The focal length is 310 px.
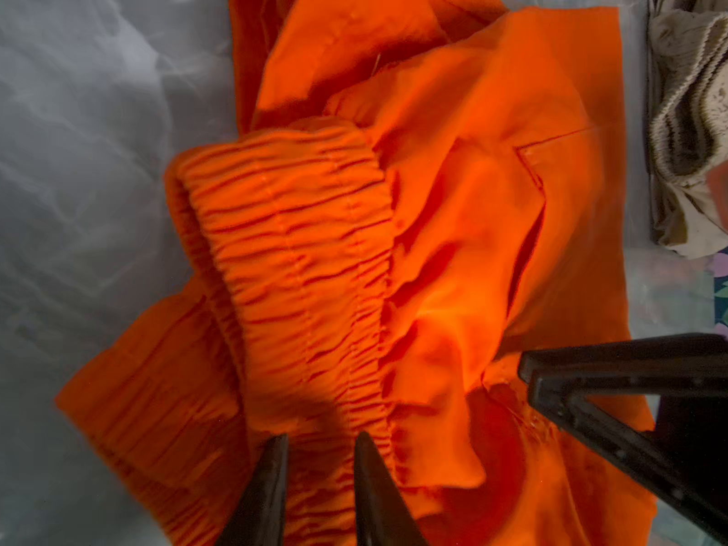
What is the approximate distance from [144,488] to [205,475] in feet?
0.05

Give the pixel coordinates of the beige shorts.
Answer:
[692, 94]

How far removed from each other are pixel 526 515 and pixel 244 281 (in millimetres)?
159

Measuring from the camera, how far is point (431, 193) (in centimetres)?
11.8

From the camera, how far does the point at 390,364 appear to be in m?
0.11

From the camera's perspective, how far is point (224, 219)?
68mm

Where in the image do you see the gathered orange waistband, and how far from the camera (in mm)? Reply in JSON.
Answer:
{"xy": [281, 245], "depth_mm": 75}

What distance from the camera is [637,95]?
33.6 centimetres

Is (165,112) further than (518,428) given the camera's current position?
No

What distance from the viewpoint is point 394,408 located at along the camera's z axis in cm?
10.9

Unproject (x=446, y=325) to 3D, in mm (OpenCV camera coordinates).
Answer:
(31, 19, 125)

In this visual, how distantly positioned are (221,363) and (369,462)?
0.05m

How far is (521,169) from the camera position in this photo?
0.14 m

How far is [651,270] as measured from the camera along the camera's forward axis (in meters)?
0.36

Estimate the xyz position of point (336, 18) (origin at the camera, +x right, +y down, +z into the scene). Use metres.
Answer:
(-0.010, -0.077, 0.099)

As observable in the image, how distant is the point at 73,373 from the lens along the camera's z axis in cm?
7.2

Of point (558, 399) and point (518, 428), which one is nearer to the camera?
point (558, 399)

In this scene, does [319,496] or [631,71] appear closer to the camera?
[319,496]

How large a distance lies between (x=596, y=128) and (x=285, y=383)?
222 mm
